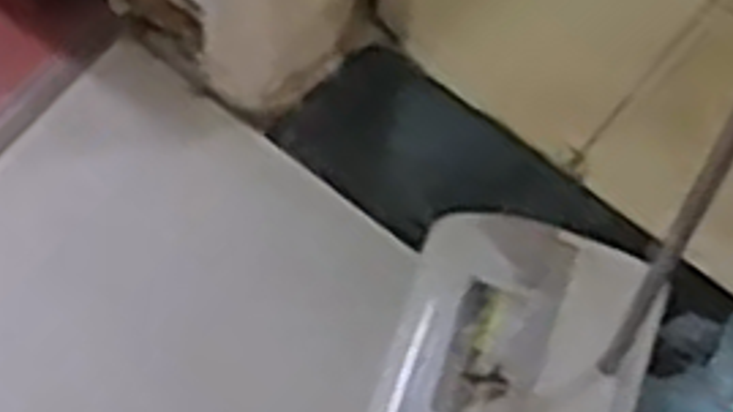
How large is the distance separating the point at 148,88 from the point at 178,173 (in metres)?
0.109

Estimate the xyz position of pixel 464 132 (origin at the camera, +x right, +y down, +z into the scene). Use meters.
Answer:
(0.106, -0.080, 1.805)

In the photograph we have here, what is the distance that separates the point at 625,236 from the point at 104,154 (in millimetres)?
536

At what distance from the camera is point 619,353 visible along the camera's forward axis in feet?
5.264

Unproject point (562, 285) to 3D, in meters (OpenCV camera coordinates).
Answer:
(0.195, 0.079, 1.662)

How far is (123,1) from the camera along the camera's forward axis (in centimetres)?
171.8

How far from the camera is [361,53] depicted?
1824mm

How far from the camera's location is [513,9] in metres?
1.860

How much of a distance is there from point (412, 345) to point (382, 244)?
0.112m

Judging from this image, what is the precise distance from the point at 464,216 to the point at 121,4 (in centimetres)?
42.1

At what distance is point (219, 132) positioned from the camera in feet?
5.653

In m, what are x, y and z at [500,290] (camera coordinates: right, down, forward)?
(0.134, 0.085, 1.676)

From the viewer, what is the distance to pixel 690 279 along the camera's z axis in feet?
5.659

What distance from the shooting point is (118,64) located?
1740 millimetres

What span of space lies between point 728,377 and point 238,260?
50.8 cm

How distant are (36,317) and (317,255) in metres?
0.292

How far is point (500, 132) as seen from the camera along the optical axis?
180.4 centimetres

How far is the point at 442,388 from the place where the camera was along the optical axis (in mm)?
1650
